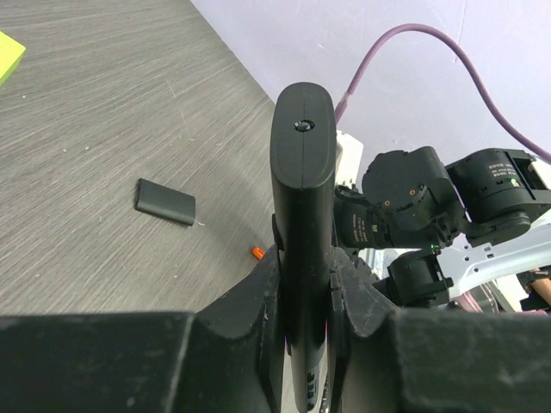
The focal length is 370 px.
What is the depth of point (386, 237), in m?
0.38
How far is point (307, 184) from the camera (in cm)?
7.6
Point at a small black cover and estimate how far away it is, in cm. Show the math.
Pixel: (164, 202)
Endpoints: (137, 193), (195, 212)
Size in the image = sqrt((195 - 137)**2 + (212 - 193)**2) = 61 px
Real size ~ 6.2 cm
Depth = focal length * real size / size in the image = 370 * 6.2 / 61 = 37.6 cm
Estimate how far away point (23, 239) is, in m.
0.28
